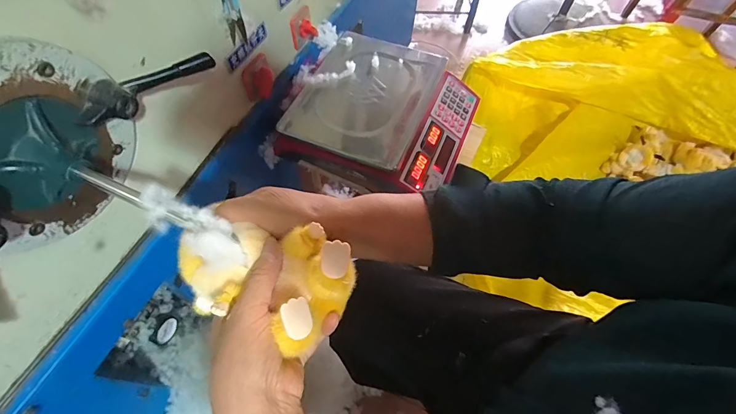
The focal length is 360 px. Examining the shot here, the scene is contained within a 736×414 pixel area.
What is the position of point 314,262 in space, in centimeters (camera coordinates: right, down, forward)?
(-3.8, 3.9, 25.8)

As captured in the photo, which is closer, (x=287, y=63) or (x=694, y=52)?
(x=287, y=63)

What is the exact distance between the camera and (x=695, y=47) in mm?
1240

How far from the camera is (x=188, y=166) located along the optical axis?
1.779ft

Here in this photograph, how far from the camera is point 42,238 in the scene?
1.214ft

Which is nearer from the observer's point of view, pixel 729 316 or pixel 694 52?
pixel 729 316

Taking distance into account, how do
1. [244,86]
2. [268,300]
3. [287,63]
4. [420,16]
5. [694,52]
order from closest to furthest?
[268,300] → [244,86] → [287,63] → [694,52] → [420,16]

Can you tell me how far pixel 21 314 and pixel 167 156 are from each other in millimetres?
237

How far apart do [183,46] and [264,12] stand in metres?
0.173

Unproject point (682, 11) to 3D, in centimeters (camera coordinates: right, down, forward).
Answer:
(114.3, -71.1, 132.7)

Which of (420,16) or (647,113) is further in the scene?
(420,16)

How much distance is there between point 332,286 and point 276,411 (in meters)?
0.083

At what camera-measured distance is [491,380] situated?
0.418m

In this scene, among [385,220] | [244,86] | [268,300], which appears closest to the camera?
[268,300]

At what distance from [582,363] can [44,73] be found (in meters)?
0.475

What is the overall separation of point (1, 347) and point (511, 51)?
4.404 feet

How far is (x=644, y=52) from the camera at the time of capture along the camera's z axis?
48.75 inches

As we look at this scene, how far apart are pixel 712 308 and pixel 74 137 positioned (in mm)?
511

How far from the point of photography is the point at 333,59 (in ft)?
2.478

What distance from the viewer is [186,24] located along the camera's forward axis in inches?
18.05

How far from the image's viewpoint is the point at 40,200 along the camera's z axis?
0.349 metres

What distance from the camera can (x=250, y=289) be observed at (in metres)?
0.252

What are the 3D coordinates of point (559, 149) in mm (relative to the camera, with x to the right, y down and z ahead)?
(627, -189, 1197)
